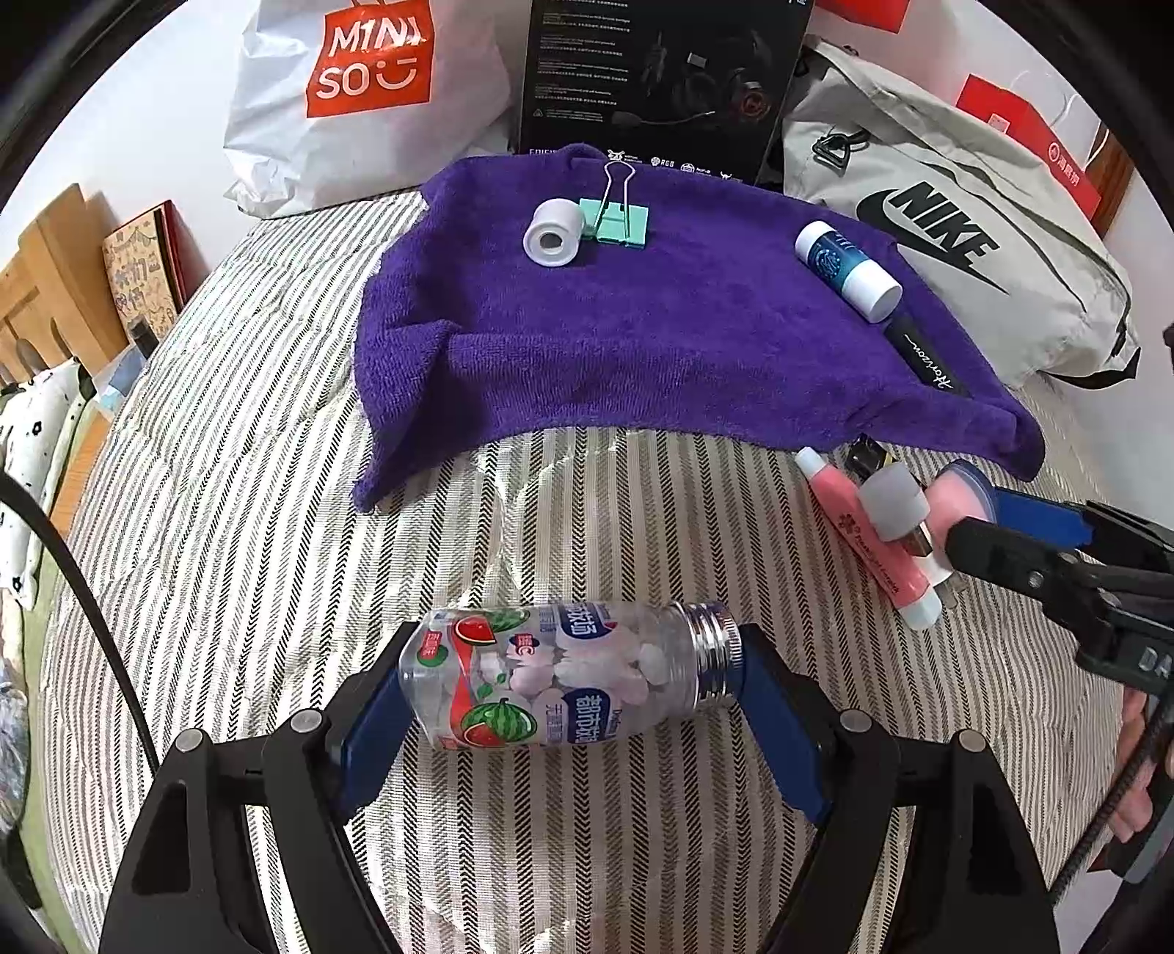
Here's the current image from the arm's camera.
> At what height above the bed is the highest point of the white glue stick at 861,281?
about 0.040 m
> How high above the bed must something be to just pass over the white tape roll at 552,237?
about 0.036 m
